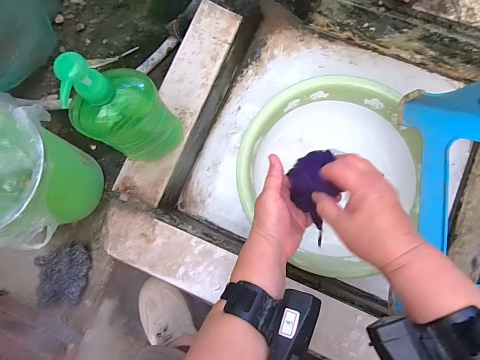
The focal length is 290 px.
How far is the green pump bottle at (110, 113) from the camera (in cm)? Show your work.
Opposite edges: (53, 71), (182, 137)
Real size ≈ 21.2 cm
Size in the image = √((182 − 53)² + (137 − 71)²) = 145 px
Depth = focal length × real size / size in the image = 290 × 21.2 / 145 = 42.4 cm
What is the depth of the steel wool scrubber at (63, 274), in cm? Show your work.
Opposite edges: (72, 241), (72, 306)
Real size ≈ 13.6 cm
Size in the image = 306 − 241 = 65 px
Depth = focal length × real size / size in the image = 290 × 13.6 / 65 = 60.7 cm
